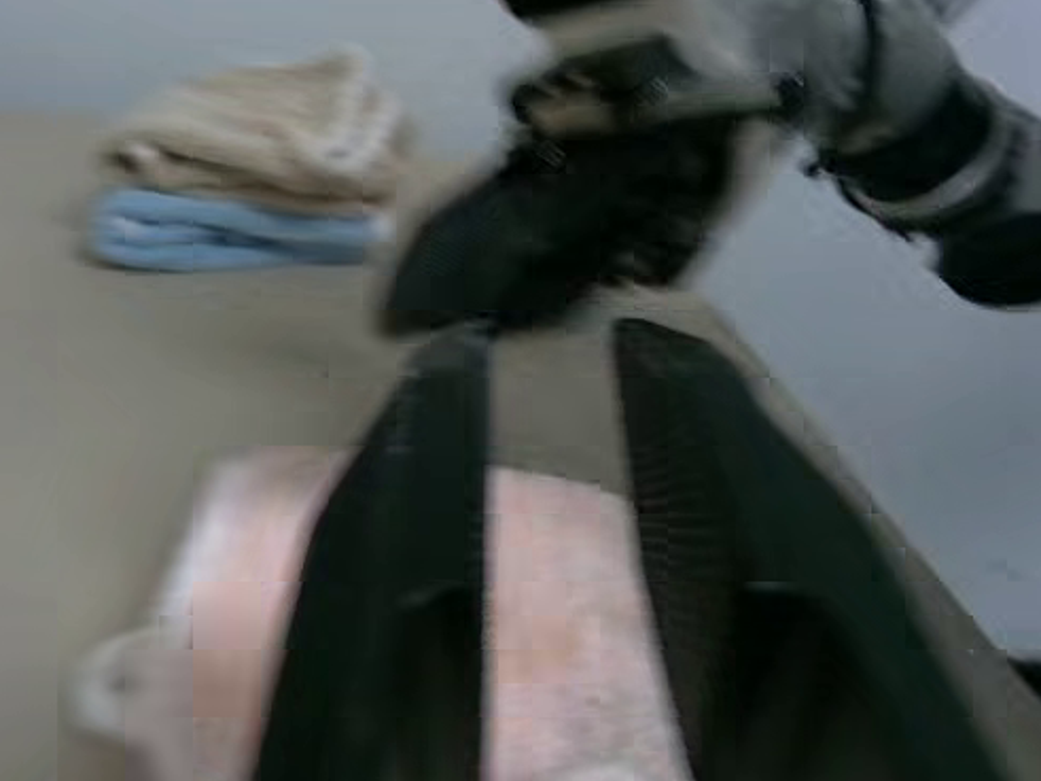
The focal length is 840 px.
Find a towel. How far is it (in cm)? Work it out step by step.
Pixel: (140, 228)
Opposite edges: (91, 223), (365, 255)
Apparent span = sqrt((365 - 91)^2 + (255 - 223)^2) = 276 px
Actual span ≈ 13.6 cm
Distance from the camera = focal length * actual span / apparent span = 840 * 13.6 / 276 = 41.4 cm
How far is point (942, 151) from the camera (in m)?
0.297
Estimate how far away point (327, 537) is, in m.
0.066
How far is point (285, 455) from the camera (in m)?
0.282
